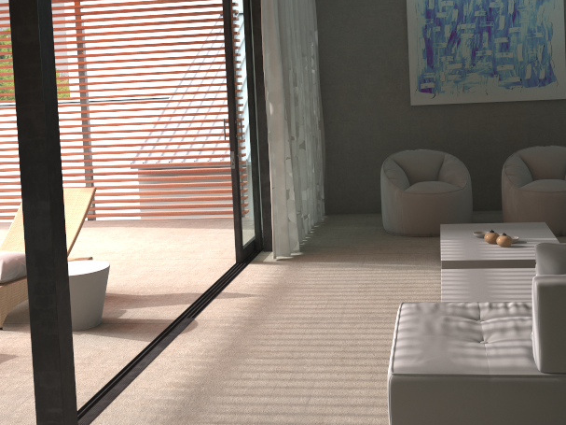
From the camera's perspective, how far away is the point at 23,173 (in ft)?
11.0

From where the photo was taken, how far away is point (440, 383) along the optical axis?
340cm

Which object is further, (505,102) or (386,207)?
(505,102)

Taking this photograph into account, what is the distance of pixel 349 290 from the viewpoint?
6224mm

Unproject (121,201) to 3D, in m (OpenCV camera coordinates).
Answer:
(-1.97, -0.15, 10.21)

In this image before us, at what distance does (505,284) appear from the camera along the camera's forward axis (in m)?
5.18

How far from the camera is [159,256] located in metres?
7.95

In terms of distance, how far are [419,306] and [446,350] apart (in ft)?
2.13

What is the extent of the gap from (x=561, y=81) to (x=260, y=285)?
177 inches

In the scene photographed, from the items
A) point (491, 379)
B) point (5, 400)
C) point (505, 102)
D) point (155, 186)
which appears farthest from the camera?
point (155, 186)

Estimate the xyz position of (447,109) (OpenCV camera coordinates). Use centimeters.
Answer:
(186, -116, 923)

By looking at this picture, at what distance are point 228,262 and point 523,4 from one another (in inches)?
173

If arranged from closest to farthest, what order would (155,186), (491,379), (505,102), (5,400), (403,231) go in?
(491,379) < (5,400) < (403,231) < (505,102) < (155,186)

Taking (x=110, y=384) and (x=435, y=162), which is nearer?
(x=110, y=384)

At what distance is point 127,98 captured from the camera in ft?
62.5

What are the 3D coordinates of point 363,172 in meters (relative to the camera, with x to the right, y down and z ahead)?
(0.93, -0.47, 9.54)

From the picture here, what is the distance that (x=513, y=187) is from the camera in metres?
7.91

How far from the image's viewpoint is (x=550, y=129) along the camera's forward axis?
9.06 metres

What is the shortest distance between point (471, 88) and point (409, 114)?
752 mm

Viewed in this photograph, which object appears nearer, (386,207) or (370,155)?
(386,207)

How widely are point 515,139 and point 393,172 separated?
1761mm

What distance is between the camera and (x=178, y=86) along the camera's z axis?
9.84 m

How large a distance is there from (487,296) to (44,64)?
2930 millimetres
